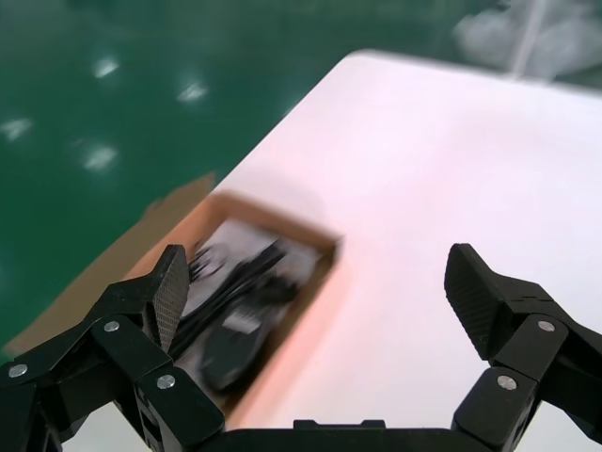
the surface at x=382, y=332 distance from viewpoint (centimetres):
44.0
estimated depth of the surface at x=205, y=374 (centimetres):
42.3
measured depth of the surface at x=327, y=328 (centimetres):
44.6
depth of the surface at x=412, y=328 (centimetres):
44.1
depth reading for the surface at x=313, y=392 (centimetres):
40.0
